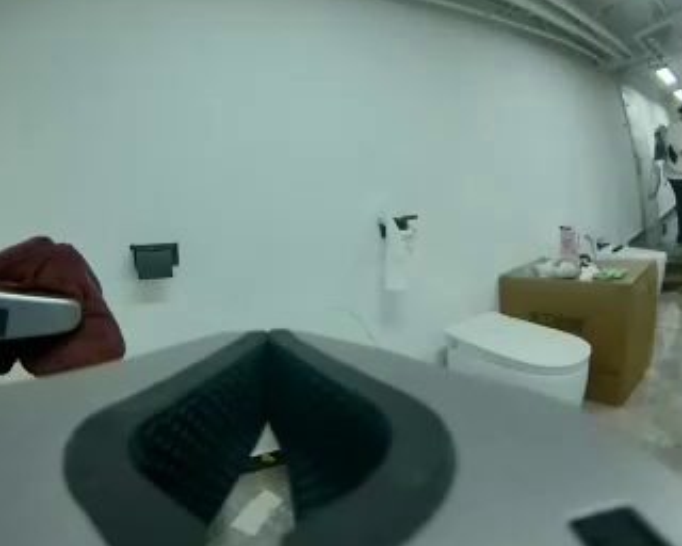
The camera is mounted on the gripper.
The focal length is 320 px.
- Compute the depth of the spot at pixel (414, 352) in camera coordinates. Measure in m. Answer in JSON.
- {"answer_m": 1.84}
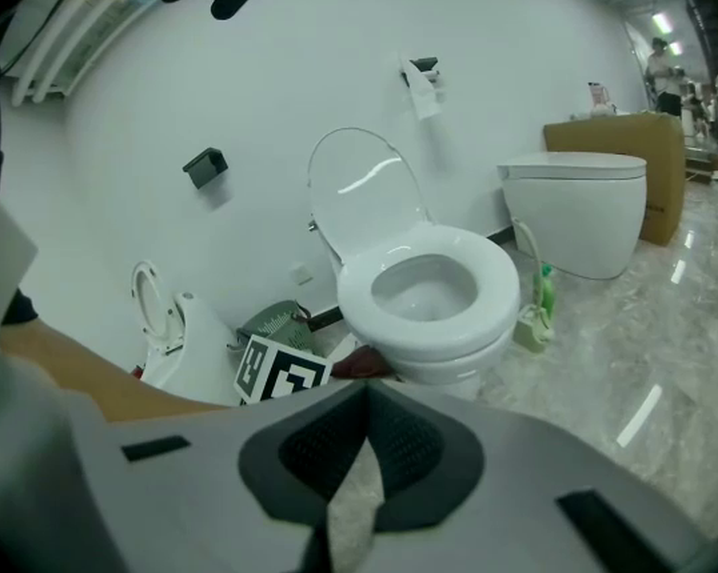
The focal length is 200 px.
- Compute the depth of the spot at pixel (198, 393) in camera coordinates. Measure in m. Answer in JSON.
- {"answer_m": 0.58}
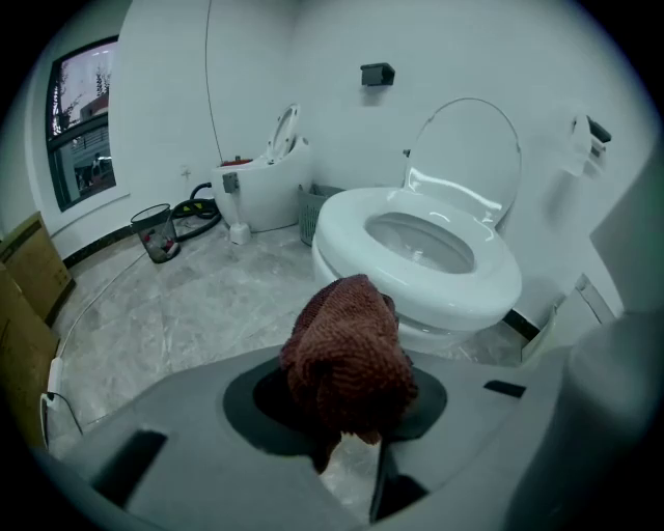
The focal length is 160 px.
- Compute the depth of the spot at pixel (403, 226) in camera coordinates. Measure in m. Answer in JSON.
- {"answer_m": 0.40}
